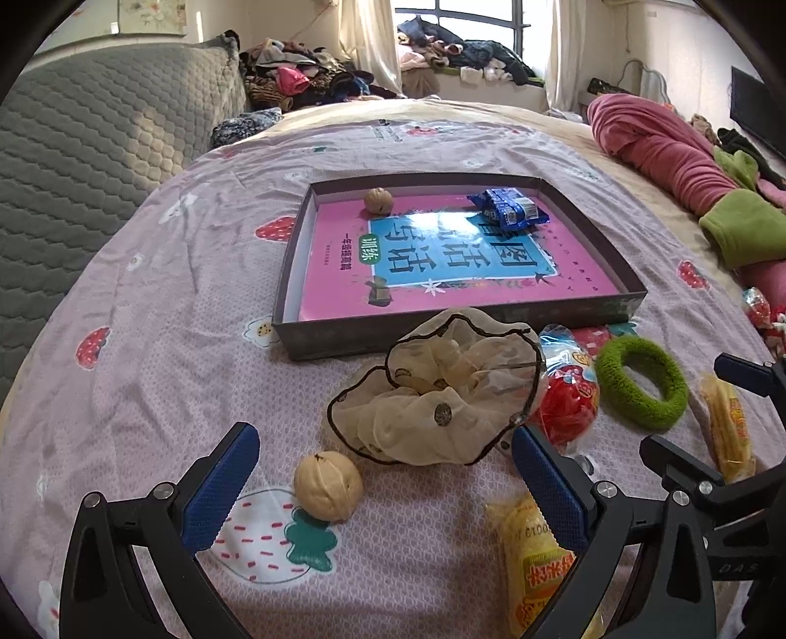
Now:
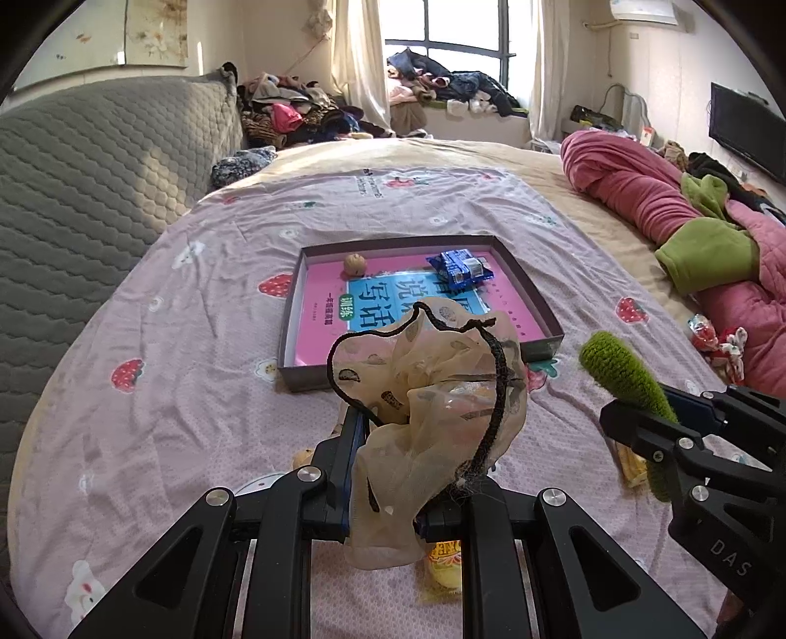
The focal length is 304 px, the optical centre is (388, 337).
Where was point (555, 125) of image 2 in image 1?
[572, 96]
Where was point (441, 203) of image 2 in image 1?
[472, 148]
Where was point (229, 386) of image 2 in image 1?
[208, 354]
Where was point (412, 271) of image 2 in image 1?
[450, 211]
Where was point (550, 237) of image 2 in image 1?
[597, 191]
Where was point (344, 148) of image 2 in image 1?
[355, 108]
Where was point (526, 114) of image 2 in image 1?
[542, 84]
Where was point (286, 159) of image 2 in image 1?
[293, 119]
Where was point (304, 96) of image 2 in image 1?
[311, 59]
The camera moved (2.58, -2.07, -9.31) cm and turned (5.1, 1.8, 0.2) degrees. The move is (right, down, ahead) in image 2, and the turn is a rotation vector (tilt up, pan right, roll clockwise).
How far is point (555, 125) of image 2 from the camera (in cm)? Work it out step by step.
In image 1: (572, 96)
Lens distortion: too large to triangulate
Depth ≈ 210.2 cm
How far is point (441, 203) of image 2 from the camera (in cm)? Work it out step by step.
In image 1: (472, 148)
Lens distortion: too large to triangulate
Depth ≈ 58.4 cm
